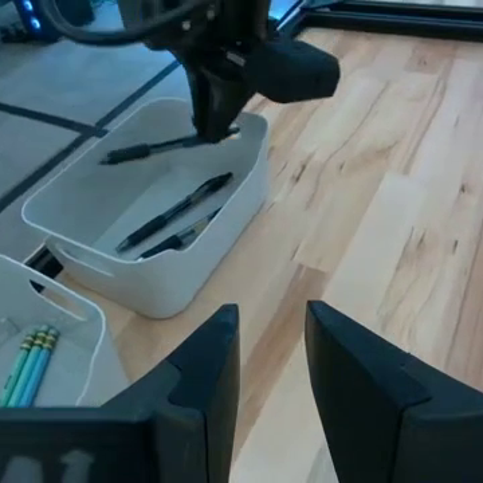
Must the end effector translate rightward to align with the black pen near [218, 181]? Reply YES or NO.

NO.

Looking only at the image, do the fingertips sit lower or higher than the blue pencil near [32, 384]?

Higher.

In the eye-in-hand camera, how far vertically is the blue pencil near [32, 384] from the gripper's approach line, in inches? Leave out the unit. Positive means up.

-5.8

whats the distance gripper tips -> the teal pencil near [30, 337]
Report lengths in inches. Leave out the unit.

11.4

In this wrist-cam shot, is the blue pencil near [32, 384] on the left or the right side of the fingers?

left

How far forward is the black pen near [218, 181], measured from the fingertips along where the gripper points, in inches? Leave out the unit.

13.8

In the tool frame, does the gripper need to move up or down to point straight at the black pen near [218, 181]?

down

